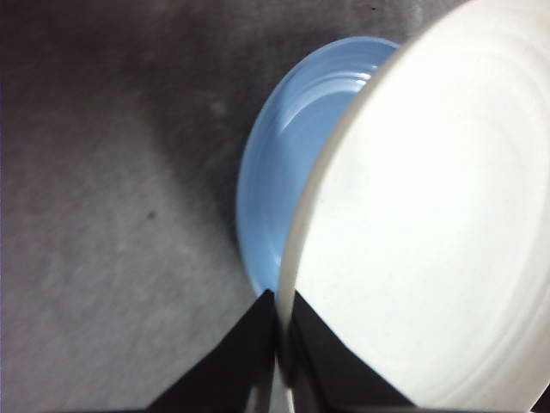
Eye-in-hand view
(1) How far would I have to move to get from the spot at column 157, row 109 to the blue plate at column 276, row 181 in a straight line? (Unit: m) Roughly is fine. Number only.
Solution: 0.08
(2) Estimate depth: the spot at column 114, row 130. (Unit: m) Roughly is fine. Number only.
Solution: 0.19
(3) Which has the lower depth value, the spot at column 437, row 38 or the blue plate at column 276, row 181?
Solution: spot at column 437, row 38
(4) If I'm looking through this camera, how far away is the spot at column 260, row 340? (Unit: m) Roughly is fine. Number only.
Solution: 0.09
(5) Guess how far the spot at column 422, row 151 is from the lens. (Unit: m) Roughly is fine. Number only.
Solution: 0.16
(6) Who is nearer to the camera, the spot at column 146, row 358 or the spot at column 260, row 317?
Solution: spot at column 260, row 317
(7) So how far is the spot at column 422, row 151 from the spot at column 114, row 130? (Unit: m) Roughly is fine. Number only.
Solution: 0.15
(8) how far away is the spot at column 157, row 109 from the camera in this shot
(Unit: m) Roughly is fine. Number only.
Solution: 0.20
